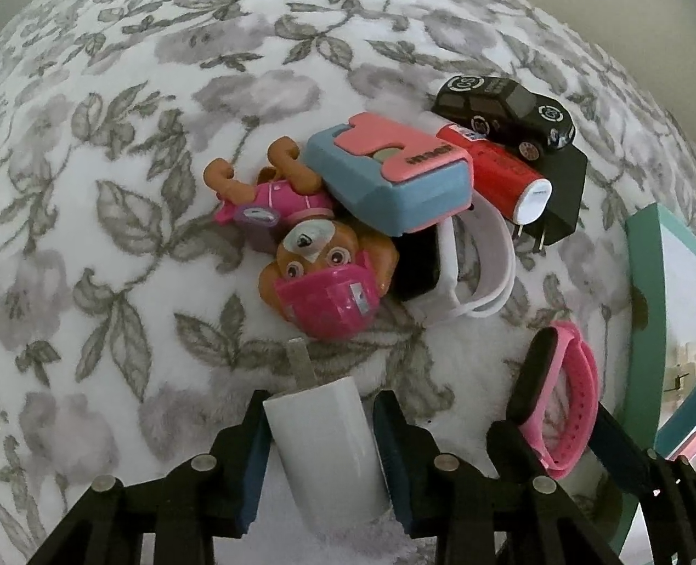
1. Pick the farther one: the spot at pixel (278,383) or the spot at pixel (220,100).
The spot at pixel (220,100).
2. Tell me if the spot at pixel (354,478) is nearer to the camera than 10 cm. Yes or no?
Yes.
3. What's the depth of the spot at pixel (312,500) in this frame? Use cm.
~7.7 cm.
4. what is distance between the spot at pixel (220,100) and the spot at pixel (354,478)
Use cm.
~18.3 cm.
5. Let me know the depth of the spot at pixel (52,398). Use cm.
~10.5 cm.
